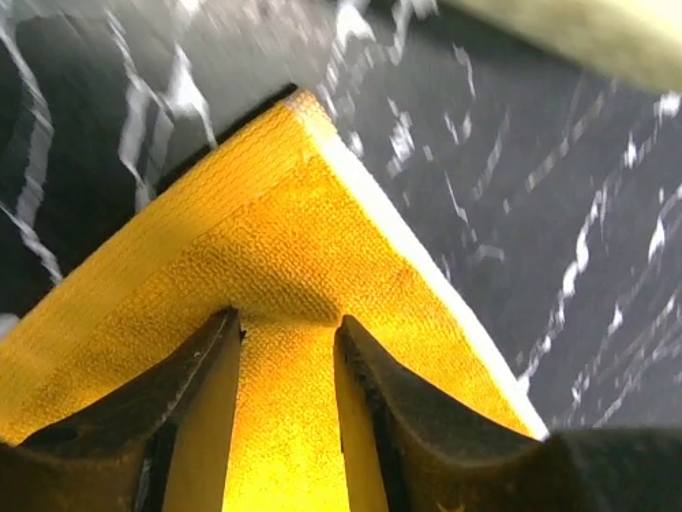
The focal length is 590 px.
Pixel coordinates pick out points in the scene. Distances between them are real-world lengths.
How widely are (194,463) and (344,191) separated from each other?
7.3cm

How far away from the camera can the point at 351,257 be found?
152 mm

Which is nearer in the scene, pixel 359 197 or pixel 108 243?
pixel 108 243

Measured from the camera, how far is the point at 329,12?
0.124 meters

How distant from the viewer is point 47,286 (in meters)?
0.121

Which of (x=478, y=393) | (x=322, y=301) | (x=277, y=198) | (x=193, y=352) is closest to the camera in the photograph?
(x=193, y=352)

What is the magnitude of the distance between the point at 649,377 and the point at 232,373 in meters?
0.209

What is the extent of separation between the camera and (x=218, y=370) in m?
0.115

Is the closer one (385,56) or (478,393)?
(385,56)

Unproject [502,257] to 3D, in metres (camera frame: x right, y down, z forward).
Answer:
(0.049, 0.000, 0.186)

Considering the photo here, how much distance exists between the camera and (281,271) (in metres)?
0.145

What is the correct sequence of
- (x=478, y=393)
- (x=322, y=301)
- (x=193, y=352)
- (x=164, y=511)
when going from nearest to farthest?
1. (x=164, y=511)
2. (x=193, y=352)
3. (x=322, y=301)
4. (x=478, y=393)

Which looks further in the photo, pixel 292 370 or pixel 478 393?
pixel 478 393

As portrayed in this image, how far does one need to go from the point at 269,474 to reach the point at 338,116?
0.350 feet

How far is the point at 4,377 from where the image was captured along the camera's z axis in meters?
0.124

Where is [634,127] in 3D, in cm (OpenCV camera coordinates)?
(9.0, -3.9, 18.8)

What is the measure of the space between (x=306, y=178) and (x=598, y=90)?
0.307 ft

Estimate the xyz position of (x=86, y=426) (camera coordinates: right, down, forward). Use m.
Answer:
(-0.033, 0.022, 0.074)

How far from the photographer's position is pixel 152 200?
0.406ft

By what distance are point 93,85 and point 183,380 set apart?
0.058 metres

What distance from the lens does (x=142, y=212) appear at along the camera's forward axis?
123mm

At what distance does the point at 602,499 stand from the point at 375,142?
11.9 centimetres

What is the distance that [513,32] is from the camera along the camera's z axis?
5.86 inches
